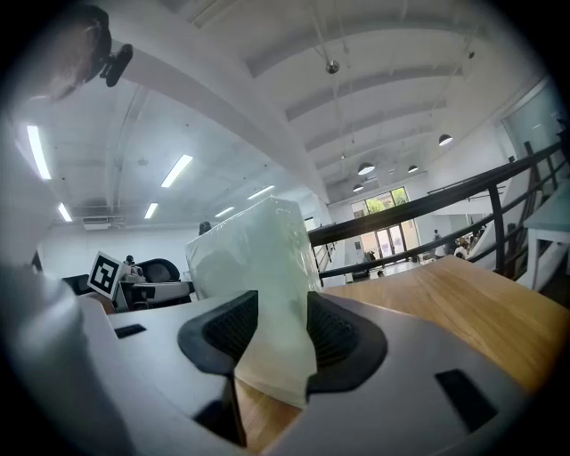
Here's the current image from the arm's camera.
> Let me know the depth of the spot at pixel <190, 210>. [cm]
590.6
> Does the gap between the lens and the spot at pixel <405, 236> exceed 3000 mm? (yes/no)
Yes
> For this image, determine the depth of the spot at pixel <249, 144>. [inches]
135.0
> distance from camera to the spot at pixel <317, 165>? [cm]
541.9
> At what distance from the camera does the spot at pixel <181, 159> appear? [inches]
76.6
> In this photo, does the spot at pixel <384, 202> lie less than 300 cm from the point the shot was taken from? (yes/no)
No
